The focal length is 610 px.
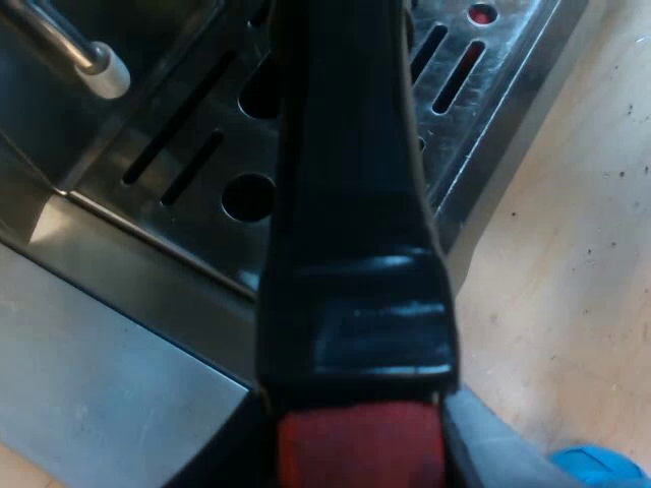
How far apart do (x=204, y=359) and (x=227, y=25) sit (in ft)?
0.416

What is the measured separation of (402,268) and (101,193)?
0.157m

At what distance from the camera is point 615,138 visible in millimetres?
283

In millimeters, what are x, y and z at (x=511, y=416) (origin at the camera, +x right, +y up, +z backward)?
(68, -60, -237)

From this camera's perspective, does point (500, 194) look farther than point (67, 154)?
Yes

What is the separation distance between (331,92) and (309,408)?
47mm

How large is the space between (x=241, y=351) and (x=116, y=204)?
66mm

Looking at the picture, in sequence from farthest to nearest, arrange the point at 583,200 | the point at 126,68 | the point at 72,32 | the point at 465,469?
the point at 583,200 → the point at 126,68 → the point at 72,32 → the point at 465,469

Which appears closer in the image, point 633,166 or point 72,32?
point 72,32

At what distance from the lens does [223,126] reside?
218 millimetres

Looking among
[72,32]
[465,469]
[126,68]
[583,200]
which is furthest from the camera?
[583,200]

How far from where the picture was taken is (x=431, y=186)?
0.211m

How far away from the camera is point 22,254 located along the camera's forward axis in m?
0.207

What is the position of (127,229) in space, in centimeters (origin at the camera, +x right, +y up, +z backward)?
(-6.8, 1.0, -20.5)

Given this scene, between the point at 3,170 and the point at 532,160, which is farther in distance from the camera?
the point at 532,160

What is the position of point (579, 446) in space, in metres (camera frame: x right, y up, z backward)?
(0.091, -0.070, -0.232)

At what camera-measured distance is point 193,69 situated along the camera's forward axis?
0.746ft

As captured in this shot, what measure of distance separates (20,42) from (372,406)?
5.92 inches

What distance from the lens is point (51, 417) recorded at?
18.8cm

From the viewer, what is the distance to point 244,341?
0.193 m

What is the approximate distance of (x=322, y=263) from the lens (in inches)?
3.17

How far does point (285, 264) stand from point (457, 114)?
0.157 m

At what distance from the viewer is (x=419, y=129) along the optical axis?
21.9cm
